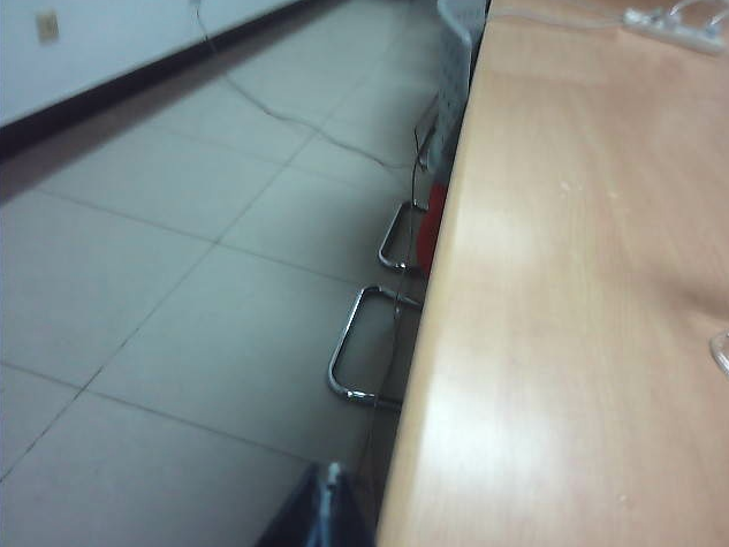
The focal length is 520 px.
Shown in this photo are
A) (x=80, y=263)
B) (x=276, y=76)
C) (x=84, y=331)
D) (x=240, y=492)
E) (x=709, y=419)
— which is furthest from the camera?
(x=276, y=76)

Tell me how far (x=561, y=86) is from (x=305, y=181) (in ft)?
4.33

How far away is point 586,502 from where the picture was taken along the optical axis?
0.23 metres

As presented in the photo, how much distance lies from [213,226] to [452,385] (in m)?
1.52

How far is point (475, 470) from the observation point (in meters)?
0.23

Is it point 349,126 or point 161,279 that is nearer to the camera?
point 161,279

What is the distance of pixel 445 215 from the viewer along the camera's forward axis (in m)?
0.43

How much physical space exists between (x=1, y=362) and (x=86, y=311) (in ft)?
0.70

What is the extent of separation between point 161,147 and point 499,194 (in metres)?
1.84

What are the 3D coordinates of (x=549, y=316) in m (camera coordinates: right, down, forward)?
(0.121, 0.028, 0.338)

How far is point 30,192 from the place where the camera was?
165.7 centimetres

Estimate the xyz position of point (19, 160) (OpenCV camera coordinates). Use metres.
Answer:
(-1.161, -0.380, 1.788)

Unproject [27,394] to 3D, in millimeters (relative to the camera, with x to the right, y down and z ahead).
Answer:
(-705, 253, 1111)

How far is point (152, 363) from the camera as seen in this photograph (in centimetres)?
122.3

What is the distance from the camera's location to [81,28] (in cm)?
179.9

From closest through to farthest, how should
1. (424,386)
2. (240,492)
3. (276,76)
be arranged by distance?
(424,386), (240,492), (276,76)

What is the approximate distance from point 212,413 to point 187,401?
6.5cm

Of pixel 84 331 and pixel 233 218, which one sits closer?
pixel 84 331

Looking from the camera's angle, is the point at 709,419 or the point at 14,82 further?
the point at 14,82

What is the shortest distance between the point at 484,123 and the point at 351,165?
63.95 inches

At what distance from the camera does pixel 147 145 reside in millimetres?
2023

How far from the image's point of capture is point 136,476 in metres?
1.02

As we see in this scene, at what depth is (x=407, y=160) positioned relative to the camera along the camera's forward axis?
2311 mm
